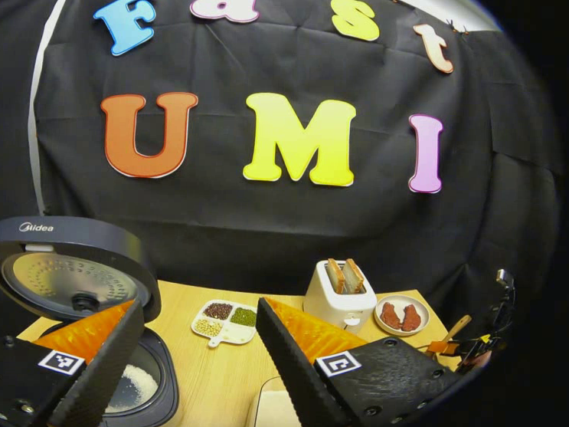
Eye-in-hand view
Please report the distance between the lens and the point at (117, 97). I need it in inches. 21.3
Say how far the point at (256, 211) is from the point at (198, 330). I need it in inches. 16.1
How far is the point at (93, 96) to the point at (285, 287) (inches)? 38.6
